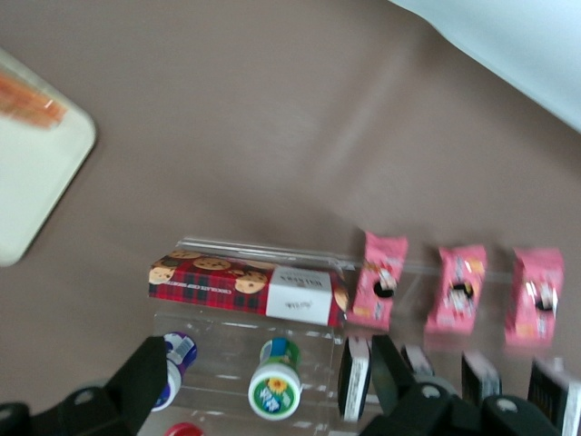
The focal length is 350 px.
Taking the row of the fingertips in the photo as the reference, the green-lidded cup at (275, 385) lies below it.
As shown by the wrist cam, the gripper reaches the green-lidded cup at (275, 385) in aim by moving down.
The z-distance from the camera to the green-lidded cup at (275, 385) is 36.0 centimetres.
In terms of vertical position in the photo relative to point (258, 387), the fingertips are further up.
